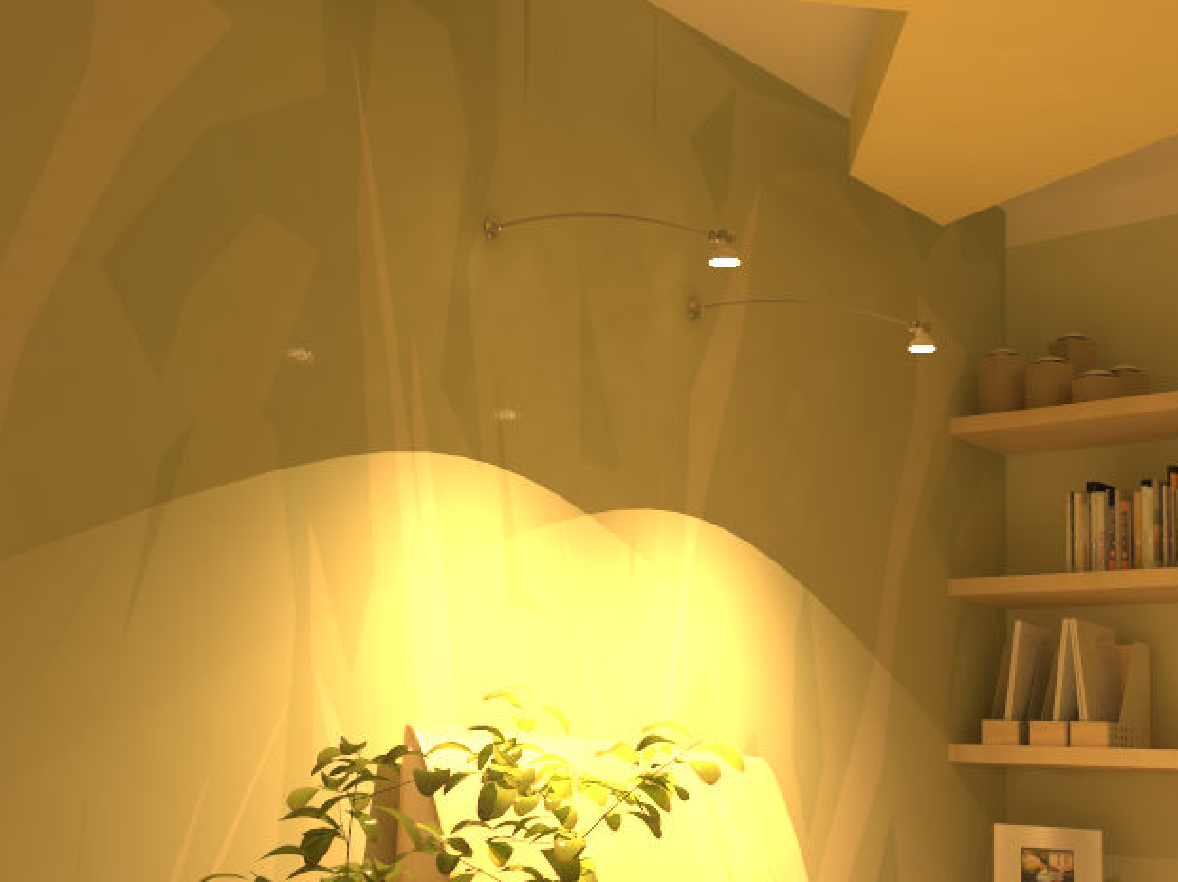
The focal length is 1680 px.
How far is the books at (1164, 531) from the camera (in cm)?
387.3
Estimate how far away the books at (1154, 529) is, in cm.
389.0
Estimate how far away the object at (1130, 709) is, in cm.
392.1
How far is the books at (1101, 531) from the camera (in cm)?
400.3
